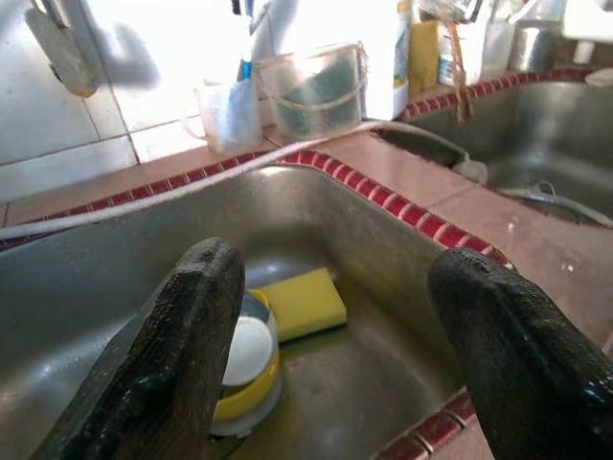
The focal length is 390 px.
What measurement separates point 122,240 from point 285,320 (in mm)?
186

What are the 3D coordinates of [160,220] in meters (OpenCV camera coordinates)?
(-0.156, -0.007, 0.397)

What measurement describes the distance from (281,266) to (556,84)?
533 mm

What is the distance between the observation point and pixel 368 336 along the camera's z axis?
1.325ft

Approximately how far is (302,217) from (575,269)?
0.28m

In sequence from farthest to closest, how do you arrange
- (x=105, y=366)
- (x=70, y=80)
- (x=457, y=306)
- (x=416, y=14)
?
(x=416, y=14) > (x=70, y=80) > (x=457, y=306) > (x=105, y=366)

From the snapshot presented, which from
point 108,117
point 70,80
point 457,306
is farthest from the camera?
point 108,117

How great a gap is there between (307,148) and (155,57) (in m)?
0.19

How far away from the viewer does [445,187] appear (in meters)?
0.34

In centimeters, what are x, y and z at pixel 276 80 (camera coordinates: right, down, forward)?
(-3.5, -15.2, 39.6)

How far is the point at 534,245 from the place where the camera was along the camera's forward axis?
0.868 ft

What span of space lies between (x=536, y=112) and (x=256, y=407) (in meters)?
0.63

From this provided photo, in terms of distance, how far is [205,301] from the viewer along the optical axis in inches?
2.82

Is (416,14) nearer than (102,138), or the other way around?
(102,138)

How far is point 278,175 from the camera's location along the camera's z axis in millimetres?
435

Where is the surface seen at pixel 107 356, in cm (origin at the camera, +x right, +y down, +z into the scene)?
(-3.3, 2.1, 6.1)

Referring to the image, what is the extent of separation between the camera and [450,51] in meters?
0.57

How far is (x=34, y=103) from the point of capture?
375 mm

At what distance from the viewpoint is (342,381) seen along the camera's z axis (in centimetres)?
37.0

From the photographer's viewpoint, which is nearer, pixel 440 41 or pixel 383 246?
pixel 383 246

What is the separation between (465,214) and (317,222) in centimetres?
18.5

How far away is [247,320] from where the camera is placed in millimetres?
294

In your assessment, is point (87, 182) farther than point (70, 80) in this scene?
Yes
